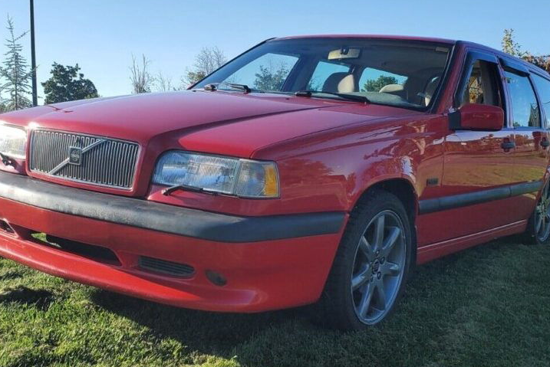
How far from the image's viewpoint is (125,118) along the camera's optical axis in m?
2.74

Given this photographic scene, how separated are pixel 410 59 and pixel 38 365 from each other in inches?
114

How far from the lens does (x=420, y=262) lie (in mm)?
3577

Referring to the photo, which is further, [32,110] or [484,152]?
[484,152]

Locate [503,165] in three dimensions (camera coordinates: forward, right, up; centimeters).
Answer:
(436, 167, 14)

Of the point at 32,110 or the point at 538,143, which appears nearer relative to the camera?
the point at 32,110

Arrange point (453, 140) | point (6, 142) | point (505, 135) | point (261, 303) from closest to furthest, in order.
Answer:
point (261, 303), point (6, 142), point (453, 140), point (505, 135)

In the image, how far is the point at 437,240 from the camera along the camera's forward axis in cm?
373

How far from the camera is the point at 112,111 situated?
9.46 feet

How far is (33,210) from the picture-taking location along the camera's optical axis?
2.66 m

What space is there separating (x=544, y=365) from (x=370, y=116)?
1.43 metres

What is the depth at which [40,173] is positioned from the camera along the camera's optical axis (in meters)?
2.82

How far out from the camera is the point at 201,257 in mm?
2322

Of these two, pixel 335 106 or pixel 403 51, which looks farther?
pixel 403 51

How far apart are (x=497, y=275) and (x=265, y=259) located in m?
2.50

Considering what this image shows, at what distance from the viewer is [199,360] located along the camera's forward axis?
2.46 m

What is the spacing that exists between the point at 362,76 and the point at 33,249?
2.28 metres

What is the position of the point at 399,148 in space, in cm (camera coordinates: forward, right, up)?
(313, 66, 19)

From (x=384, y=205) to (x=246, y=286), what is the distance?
0.95 m

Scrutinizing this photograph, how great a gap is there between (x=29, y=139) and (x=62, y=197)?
20.8 inches

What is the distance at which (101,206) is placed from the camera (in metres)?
2.47

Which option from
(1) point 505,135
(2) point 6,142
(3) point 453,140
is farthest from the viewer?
(1) point 505,135

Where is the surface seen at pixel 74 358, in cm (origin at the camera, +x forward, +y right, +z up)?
(238, -81, -71)
